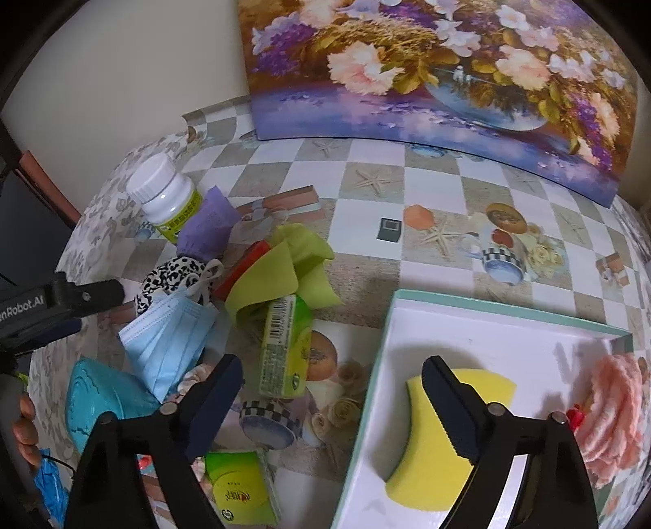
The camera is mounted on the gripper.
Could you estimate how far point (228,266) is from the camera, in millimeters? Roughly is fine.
Around 226 mm

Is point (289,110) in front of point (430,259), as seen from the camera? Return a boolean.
False

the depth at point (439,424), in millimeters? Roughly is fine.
Around 123 mm

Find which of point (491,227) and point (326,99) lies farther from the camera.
Point (326,99)

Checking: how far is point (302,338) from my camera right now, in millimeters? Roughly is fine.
Around 157 mm

